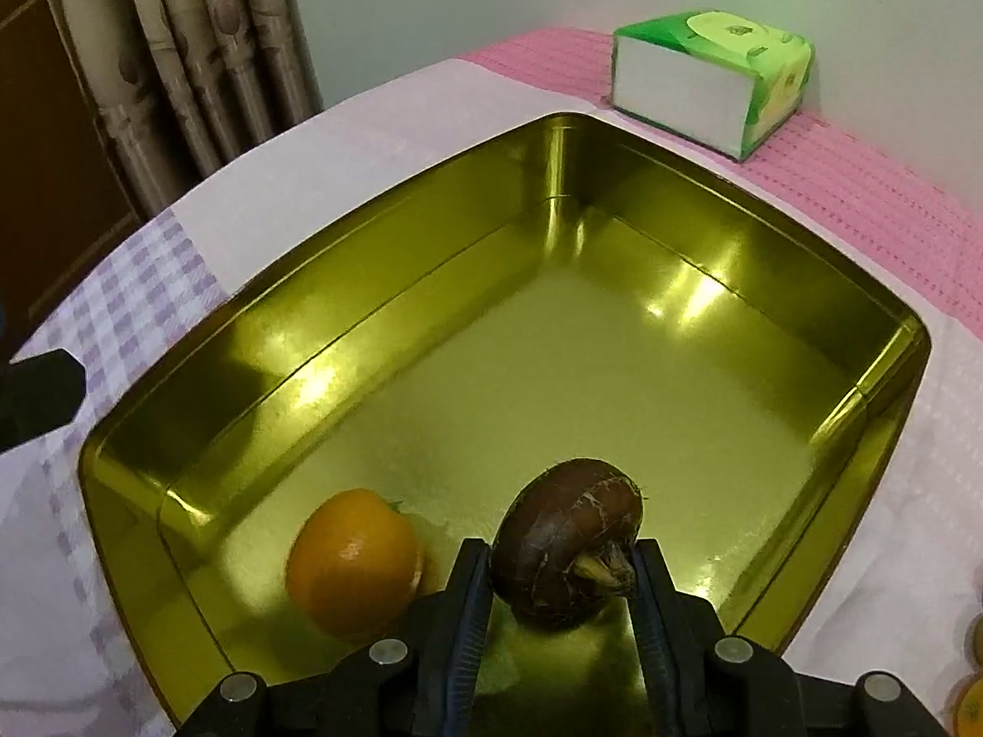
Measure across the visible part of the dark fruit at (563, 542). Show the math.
True size ≈ 3.0 cm
Edge pixels: (496, 534), (631, 551)
Size in the image = √((631 − 496)² + (551 − 534)²) = 136 px
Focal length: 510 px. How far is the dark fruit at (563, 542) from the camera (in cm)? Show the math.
Distance = focal length × true size / size in the image = 510 × 3.0 / 136 = 11.2 cm
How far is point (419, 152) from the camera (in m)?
0.25
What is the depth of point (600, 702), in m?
0.13
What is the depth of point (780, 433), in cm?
17.0
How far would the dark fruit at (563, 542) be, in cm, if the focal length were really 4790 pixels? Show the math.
Distance = focal length × true size / size in the image = 4790 × 3.0 / 136 = 105.7 cm
